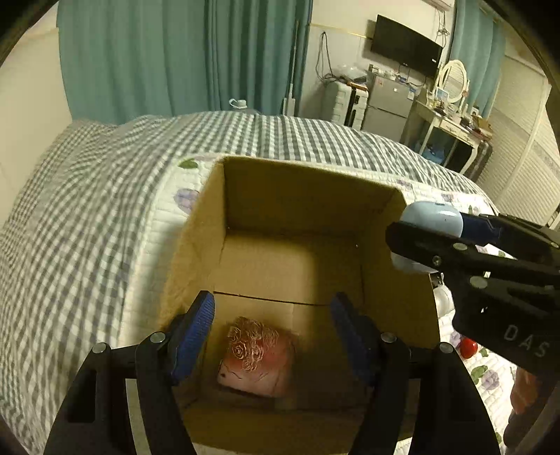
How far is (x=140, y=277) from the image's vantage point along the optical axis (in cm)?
20.4

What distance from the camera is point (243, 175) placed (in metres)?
0.203

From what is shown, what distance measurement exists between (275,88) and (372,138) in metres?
1.799

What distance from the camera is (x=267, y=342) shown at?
0.180 m

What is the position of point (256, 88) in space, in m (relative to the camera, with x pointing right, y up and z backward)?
(-0.141, 1.474, -1.716)

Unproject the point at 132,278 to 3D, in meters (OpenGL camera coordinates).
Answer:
(-0.154, -0.043, -0.201)

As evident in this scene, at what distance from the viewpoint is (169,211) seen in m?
0.253

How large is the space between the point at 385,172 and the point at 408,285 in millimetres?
273

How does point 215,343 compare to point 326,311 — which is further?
point 326,311

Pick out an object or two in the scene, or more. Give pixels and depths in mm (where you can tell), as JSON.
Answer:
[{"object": "small red ball", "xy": [467, 347]}, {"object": "checked blanket", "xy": [87, 209], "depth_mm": 225}, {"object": "open cardboard box", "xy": [244, 182], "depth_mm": 210}]

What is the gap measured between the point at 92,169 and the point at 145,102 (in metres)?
0.971

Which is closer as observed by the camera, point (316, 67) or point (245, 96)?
point (316, 67)

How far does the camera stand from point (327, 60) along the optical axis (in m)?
1.386

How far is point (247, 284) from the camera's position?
0.757ft

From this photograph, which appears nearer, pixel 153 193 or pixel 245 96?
pixel 153 193

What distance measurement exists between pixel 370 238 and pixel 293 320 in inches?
5.12

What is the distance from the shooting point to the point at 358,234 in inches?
10.00

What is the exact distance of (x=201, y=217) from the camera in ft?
0.534
